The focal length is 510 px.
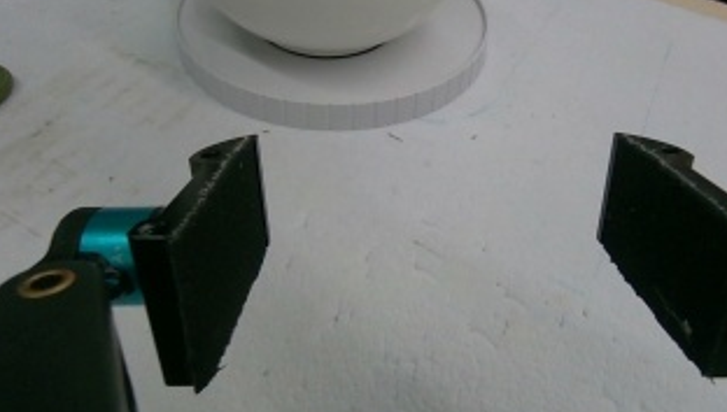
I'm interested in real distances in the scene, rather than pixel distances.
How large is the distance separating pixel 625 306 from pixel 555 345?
33 millimetres

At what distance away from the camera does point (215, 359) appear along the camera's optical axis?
0.09 metres

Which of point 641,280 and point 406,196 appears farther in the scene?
point 406,196

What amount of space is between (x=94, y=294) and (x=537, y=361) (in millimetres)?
139

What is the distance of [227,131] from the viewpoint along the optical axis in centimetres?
22.9

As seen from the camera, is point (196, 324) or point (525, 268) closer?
point (196, 324)

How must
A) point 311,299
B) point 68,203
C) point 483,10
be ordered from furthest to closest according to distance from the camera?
point 483,10, point 68,203, point 311,299

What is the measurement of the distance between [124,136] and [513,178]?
0.558 ft

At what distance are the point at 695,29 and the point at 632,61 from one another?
68mm

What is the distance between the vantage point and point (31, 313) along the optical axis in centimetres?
6.4

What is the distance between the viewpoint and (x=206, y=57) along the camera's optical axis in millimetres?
244

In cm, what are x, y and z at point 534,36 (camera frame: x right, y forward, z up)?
(10.1, 29.0, 10.0)

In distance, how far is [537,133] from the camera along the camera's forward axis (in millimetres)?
235

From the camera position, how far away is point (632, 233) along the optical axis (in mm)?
96

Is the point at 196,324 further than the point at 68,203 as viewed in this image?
No

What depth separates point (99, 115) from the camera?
0.767 ft

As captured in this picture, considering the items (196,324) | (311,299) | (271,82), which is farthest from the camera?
(271,82)

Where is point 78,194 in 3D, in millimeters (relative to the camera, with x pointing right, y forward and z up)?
(-111, 204, 5)

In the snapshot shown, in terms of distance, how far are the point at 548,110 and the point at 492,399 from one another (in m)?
0.15

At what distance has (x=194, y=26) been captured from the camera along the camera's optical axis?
259 mm

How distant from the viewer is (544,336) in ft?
0.56

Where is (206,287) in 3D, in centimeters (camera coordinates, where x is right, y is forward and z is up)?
(-2.5, 8.3, -1.3)

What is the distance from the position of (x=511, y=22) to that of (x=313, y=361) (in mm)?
236
